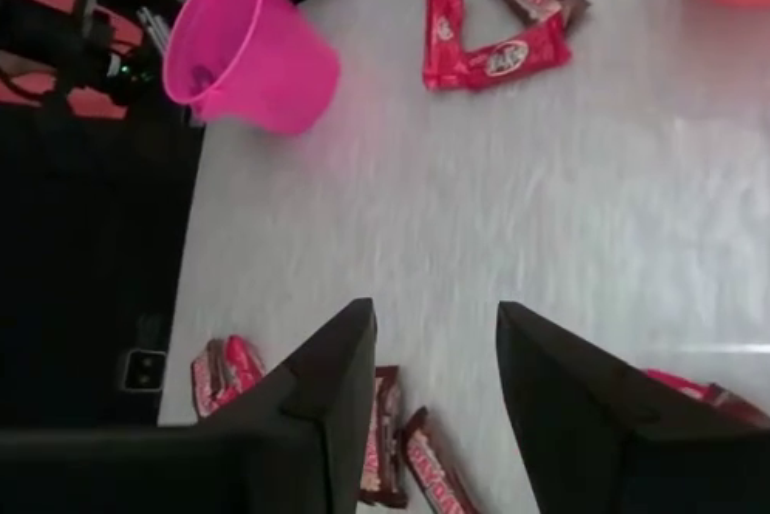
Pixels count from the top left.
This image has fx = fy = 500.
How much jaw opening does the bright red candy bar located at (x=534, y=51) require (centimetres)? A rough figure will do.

3 centimetres

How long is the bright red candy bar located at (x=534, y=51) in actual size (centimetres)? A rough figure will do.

7 centimetres

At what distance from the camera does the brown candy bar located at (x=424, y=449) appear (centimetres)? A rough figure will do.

34 centimetres

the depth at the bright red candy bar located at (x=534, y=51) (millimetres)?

362 millimetres

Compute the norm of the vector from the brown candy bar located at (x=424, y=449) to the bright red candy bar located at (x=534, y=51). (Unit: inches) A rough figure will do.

11 inches

